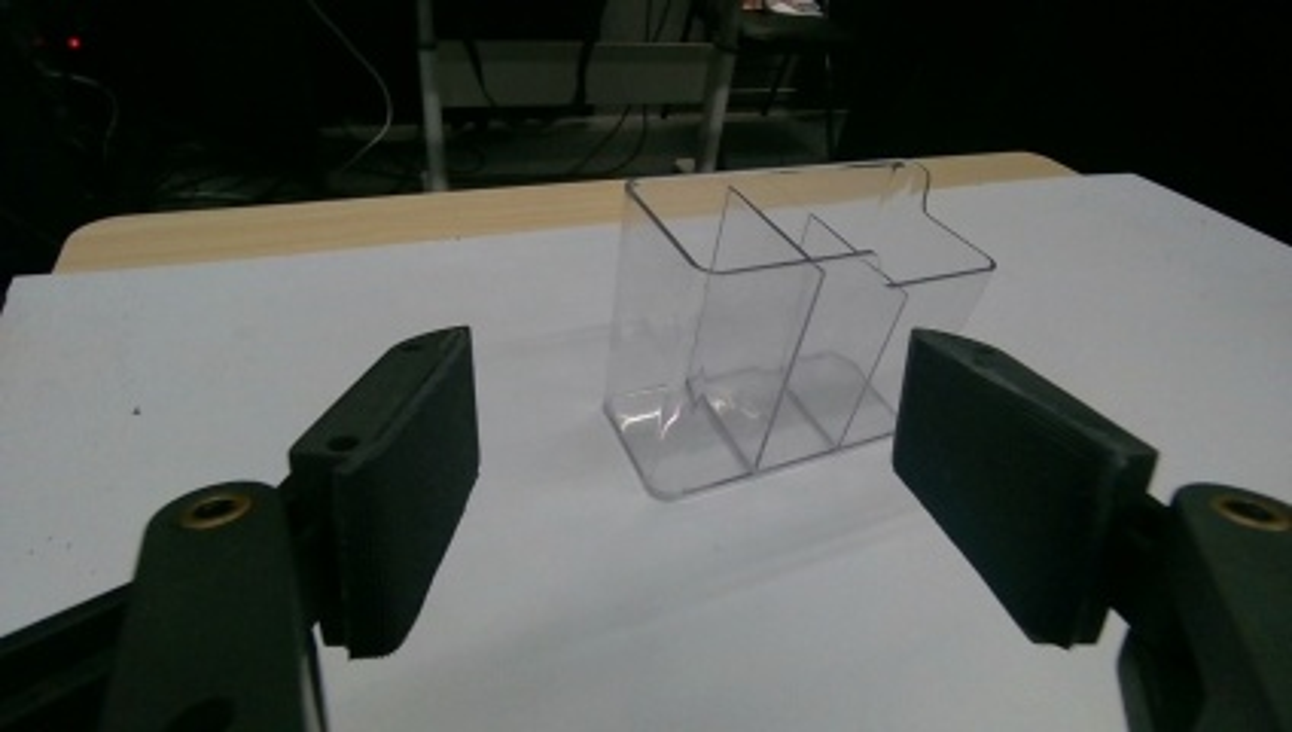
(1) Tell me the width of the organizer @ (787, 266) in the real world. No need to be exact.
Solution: Measured across, the organizer @ (787, 266) comes to 14 cm.
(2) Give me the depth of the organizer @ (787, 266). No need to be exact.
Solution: The estimated depth of the organizer @ (787, 266) from the camera is 20 cm.
